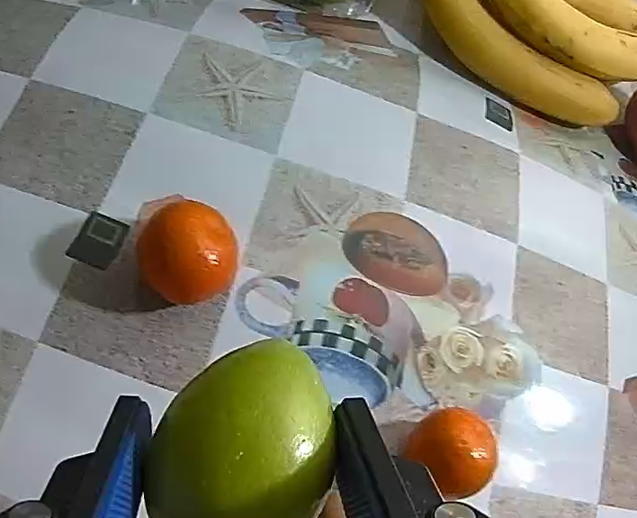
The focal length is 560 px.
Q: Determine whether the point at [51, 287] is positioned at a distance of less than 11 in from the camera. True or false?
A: true
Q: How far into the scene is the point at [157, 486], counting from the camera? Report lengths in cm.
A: around 9.6 cm
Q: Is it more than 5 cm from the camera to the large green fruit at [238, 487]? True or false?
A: true
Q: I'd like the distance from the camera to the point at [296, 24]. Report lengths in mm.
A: around 311 mm
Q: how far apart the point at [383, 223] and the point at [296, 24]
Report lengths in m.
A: around 0.139 m
